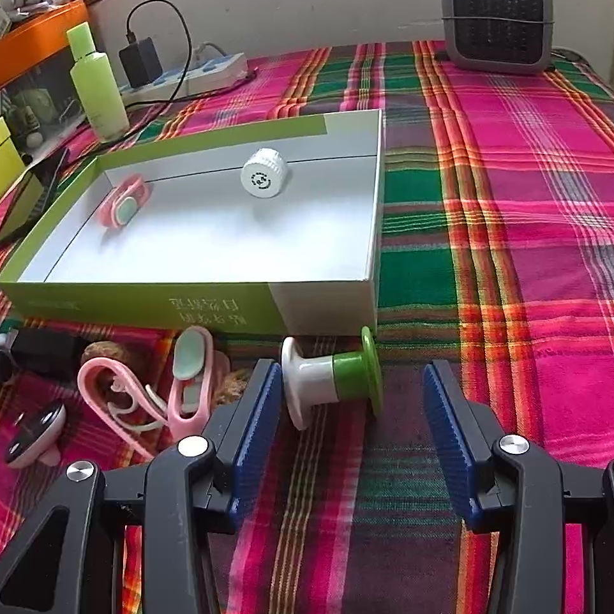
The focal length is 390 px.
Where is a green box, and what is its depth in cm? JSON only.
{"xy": [199, 304], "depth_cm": 15.9}
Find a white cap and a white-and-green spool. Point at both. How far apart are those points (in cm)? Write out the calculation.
White cap: at (262, 172), depth ~ 23.1 cm
White-and-green spool: at (332, 376), depth ~ 12.8 cm
Offset in the image plane ~ 10.7 cm
Depth offset = 23.1 - 12.8 = 10.3 cm
Straight-line distance = sqrt(offset in the image plane**2 + depth offset**2) = sqrt(10.7**2 + 10.3**2) = 14.9 cm
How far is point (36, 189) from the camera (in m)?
0.330
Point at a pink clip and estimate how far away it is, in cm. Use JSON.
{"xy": [125, 200], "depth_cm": 24.9}
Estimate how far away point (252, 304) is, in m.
0.154
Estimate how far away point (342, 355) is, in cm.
13.2
